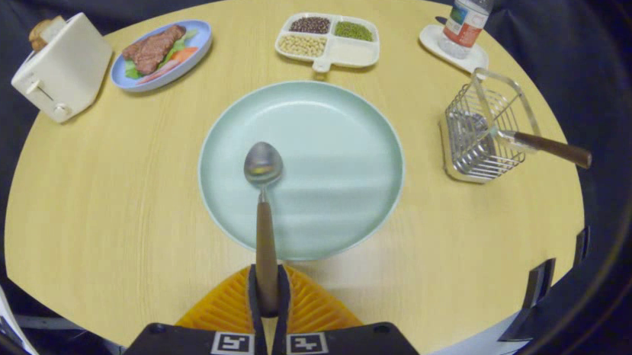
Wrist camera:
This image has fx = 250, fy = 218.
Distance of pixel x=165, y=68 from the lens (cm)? 29.3
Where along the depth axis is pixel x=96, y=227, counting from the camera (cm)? 21.4
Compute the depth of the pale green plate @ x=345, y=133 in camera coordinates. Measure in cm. 26.9
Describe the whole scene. A gripper with orange fingers holds a spoon with a brown handle over a pale green plate on a light wooden table. Around the plate are a white toaster with bread, a blue dish of meat and vegetables, a divided white tray of beans or grains, a plastic bottle and a wire basket with a utensil in it. The area around the table is dark.
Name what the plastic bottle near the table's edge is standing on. a small white dish
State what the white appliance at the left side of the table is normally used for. It is used for toasting slices of bread.
